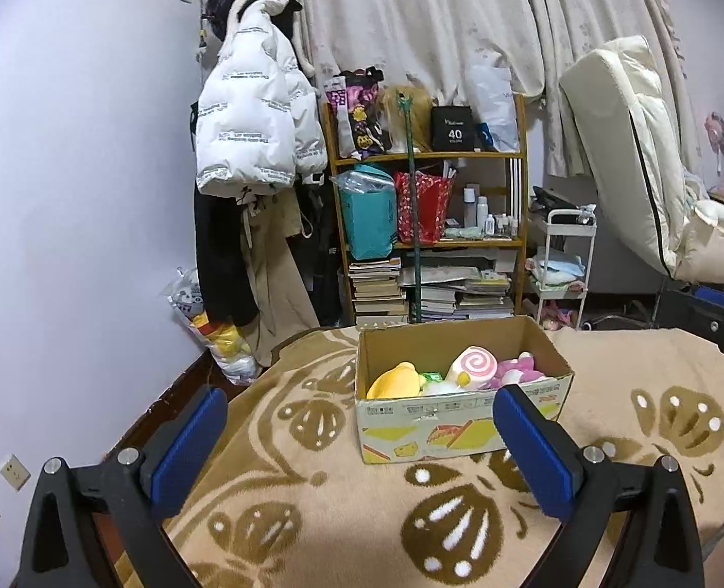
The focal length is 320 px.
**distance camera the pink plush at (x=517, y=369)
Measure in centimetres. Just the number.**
38.3

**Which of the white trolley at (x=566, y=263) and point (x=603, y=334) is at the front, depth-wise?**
point (x=603, y=334)

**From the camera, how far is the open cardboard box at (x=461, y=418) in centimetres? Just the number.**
30.2

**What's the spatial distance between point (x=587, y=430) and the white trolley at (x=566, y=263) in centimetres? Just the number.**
84.8

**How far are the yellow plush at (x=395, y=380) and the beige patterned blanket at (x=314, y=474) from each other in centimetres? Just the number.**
15.7

